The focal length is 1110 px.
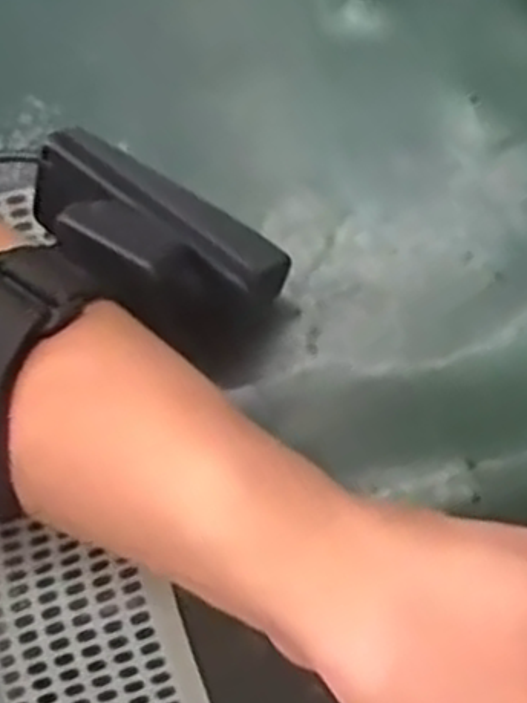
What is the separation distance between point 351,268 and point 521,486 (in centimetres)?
8.6

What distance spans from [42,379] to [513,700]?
13.1 centimetres

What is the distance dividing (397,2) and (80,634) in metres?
0.225

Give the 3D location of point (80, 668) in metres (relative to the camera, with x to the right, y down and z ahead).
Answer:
(-0.052, 0.090, 0.316)

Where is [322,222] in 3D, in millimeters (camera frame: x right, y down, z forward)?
(19, -41, 356)

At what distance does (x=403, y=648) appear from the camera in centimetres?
23.3

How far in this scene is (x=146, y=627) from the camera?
31.7 centimetres

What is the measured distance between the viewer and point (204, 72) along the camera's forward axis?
14.59 inches

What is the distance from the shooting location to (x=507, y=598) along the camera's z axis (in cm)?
23.5

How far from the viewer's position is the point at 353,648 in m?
0.237

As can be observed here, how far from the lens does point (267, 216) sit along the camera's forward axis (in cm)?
36.1

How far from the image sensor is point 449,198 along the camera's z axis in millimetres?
352

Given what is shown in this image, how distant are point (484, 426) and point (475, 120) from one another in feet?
0.336

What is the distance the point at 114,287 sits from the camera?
0.946 feet

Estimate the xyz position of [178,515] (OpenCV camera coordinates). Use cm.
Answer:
(-1.9, 3.7, 24.8)

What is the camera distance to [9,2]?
14.93 inches

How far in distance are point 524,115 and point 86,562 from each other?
0.644 feet
